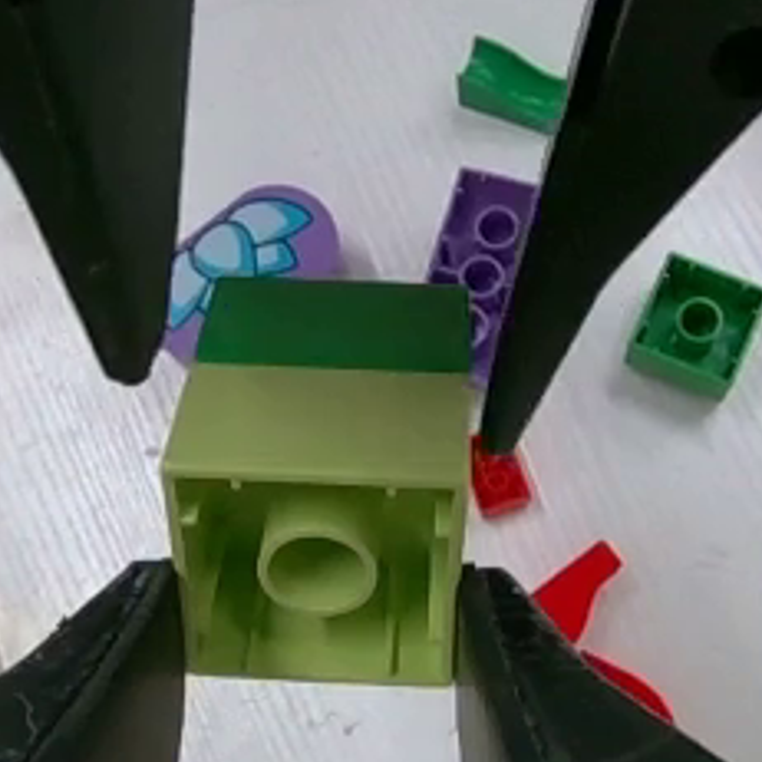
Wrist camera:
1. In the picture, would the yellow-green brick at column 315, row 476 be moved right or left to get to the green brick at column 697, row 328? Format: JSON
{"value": "right"}
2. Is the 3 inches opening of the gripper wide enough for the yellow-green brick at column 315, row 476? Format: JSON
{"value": true}
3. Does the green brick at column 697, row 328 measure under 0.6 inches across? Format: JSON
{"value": false}
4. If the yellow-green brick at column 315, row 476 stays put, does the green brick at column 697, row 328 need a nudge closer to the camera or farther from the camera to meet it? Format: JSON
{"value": "closer"}
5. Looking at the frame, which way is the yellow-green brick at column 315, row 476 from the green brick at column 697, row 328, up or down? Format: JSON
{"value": "down"}
